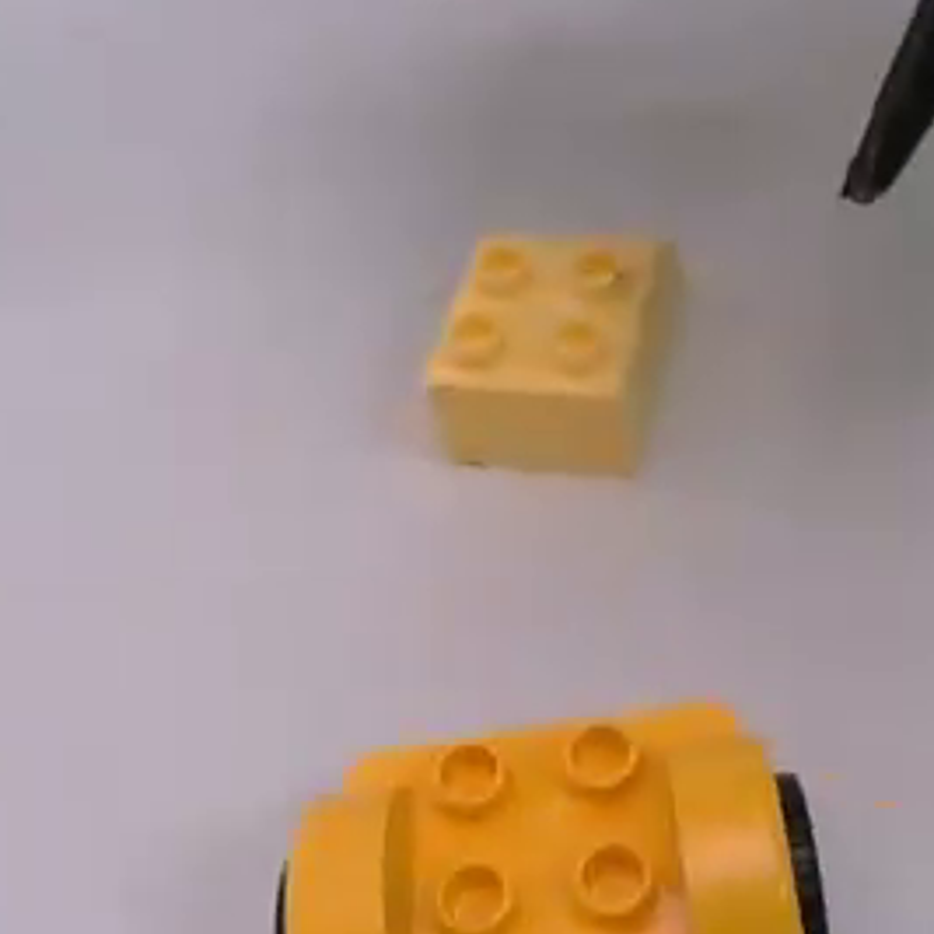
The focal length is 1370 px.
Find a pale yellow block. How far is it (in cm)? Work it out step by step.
Position in the image: (554, 334)
Edges: (538, 471), (563, 237)
Size in the image = sqrt((563 - 538)^2 + (471 - 237)^2) = 235 px
Actual size: about 3.9 cm
Depth = focal length * actual size / size in the image = 1370 * 3.9 / 235 = 22.7 cm
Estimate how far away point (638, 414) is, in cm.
21.8
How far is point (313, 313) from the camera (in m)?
0.26
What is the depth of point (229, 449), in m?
0.24
